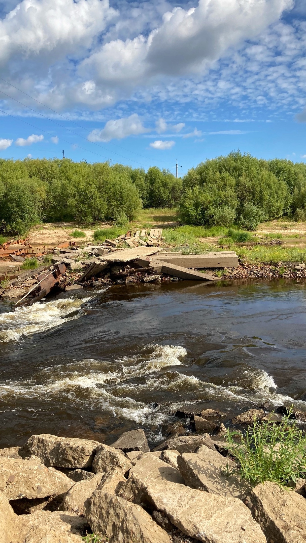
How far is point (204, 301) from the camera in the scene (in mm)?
12328

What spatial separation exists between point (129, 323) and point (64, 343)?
6.70 ft

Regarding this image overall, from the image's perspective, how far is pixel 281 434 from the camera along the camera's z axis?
3.26 m

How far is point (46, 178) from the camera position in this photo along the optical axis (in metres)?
43.9

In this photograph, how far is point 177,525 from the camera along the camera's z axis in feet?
8.48

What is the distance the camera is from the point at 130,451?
166 inches

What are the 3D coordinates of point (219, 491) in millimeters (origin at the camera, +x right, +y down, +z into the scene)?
(561, 1855, 2984)

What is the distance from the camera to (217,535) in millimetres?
2465

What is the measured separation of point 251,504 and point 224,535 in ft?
1.54

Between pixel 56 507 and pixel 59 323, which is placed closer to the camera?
pixel 56 507

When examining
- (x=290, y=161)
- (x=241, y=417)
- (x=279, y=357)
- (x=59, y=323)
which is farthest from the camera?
(x=290, y=161)

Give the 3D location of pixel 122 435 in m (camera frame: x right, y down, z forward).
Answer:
(-0.39, 2.11, 4.53)

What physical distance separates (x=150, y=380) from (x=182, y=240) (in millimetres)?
17157

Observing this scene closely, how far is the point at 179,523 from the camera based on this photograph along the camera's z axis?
2.57 meters

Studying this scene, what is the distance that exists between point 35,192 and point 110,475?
34.1 meters

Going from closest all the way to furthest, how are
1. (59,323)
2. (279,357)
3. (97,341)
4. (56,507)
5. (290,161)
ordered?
(56,507) → (279,357) → (97,341) → (59,323) → (290,161)

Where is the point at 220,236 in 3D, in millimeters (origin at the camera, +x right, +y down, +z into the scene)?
(5168, -2690, 27094)

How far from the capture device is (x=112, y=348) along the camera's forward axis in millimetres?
8188

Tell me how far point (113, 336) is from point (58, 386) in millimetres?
2857

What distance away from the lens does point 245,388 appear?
6.05 m

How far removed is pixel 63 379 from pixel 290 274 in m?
12.4

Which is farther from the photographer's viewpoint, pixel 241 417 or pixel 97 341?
pixel 97 341

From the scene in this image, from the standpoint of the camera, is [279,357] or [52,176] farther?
[52,176]
